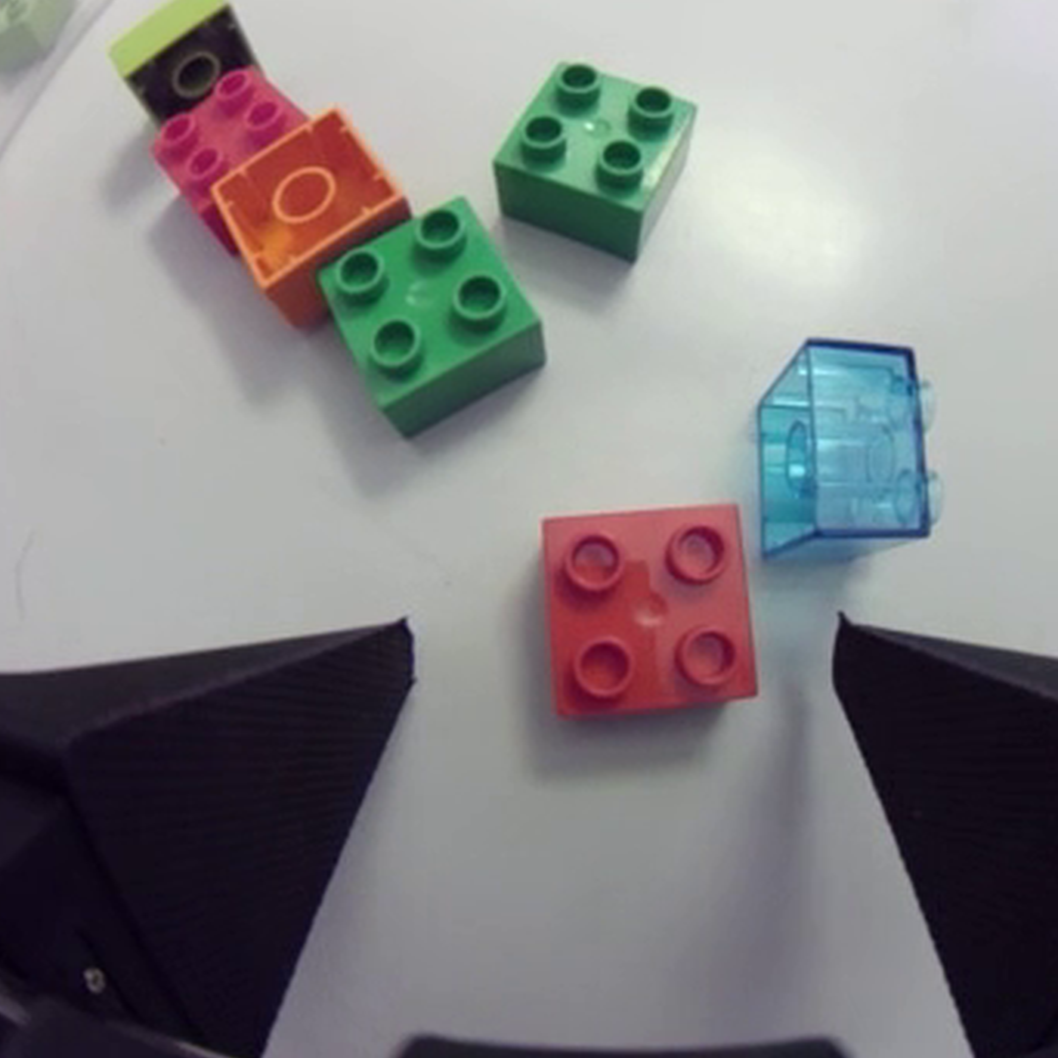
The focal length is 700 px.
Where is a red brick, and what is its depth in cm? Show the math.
Location: (651, 589)
Opposite edges: (547, 620), (747, 601)
Size in the image = √((747 − 547)² + (620 − 601)²) = 201 px
Physical size ≈ 3.2 cm
Distance from the camera = focal length × physical size / size in the image = 700 × 3.2 / 201 = 11.1 cm
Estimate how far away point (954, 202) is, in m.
0.151
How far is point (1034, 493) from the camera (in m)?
0.134
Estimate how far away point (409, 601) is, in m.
0.123
